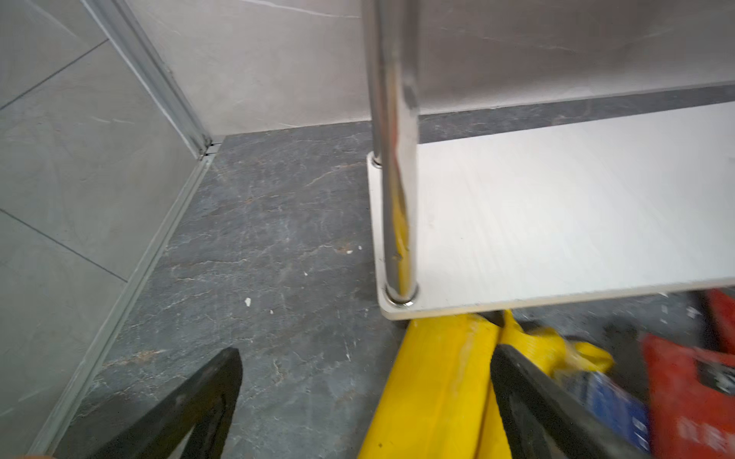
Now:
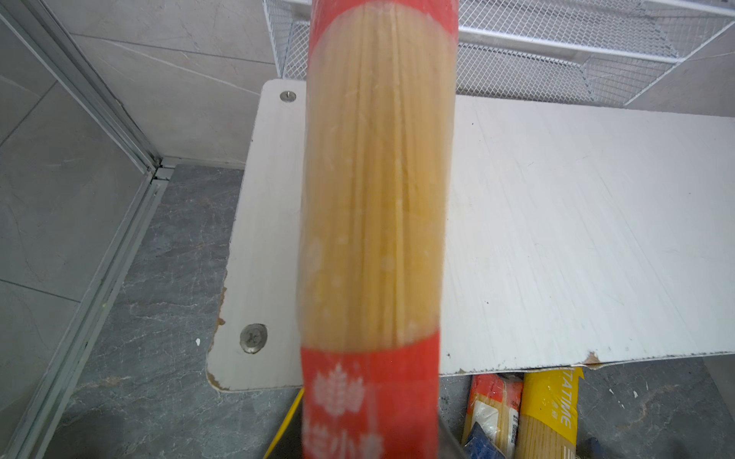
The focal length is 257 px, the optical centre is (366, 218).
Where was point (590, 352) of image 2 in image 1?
out of view
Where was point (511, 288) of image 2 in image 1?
out of view
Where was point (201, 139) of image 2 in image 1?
[247, 101]
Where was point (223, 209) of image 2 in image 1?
[273, 164]
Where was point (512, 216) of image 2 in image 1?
out of view
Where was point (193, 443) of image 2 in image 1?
[242, 444]
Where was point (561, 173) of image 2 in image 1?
out of view
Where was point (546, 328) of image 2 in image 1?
out of view
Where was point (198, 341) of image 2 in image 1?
[247, 301]
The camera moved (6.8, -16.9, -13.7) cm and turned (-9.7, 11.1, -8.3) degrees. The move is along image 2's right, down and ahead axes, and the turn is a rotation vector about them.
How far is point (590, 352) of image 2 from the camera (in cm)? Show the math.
In image 1: out of view, so can't triangulate
Estimated depth ≈ 13.7 cm
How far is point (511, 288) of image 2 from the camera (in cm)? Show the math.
In image 1: out of view, so can't triangulate
Estimated depth ≈ 14.8 cm
